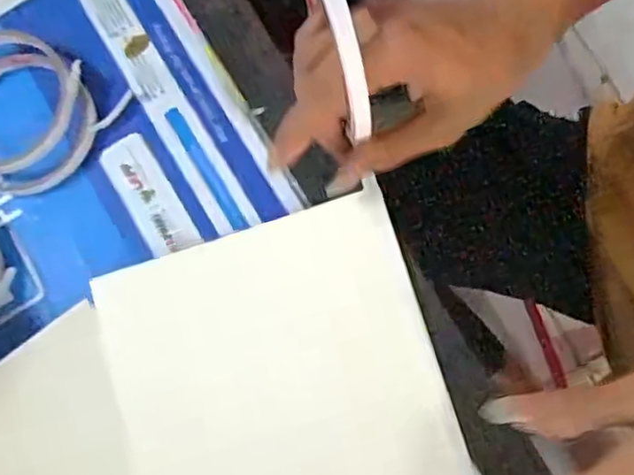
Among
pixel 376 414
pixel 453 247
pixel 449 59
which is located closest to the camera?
pixel 449 59

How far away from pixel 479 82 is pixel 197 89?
0.166 metres

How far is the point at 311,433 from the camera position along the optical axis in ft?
1.182

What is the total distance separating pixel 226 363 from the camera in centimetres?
38.1

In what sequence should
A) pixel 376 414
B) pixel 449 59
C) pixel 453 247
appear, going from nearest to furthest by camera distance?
1. pixel 449 59
2. pixel 376 414
3. pixel 453 247

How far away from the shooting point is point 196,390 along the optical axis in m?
0.375

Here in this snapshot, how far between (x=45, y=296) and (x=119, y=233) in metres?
0.055

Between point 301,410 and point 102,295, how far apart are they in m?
0.127

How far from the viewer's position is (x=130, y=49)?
1.304 ft

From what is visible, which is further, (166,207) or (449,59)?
(166,207)

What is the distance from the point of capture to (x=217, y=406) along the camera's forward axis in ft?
1.220

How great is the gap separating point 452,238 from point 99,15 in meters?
0.325

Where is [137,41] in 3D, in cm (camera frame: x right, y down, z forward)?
(-10.2, -11.4, 39.7)

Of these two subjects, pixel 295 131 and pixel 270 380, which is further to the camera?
pixel 270 380

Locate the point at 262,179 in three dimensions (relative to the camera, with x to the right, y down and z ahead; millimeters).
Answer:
(-29, -32, 363)

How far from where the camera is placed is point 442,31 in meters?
0.297

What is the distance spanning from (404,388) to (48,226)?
0.221 meters

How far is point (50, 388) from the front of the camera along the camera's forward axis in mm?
362

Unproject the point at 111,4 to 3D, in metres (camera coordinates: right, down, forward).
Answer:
(-0.119, -0.137, 0.406)

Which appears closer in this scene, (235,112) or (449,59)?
(449,59)

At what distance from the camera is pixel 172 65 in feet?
1.283

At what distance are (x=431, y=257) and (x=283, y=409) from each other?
24.8 cm

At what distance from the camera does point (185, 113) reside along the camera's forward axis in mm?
382
